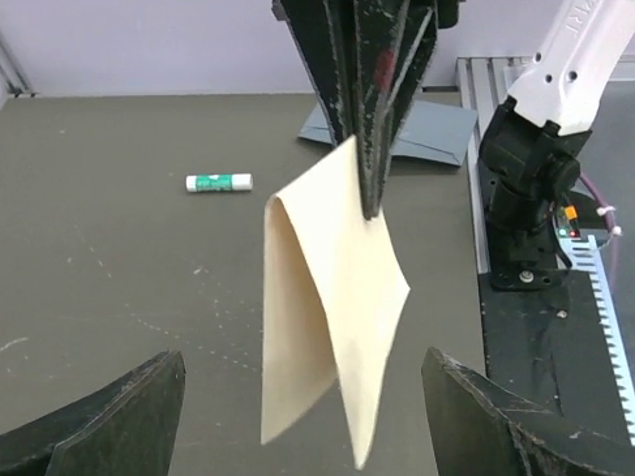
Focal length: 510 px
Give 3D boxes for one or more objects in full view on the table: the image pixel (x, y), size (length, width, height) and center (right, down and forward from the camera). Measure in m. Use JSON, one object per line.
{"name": "green white glue stick", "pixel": [223, 181], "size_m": [0.080, 0.019, 0.018], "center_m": [-0.124, -0.067, 0.653]}

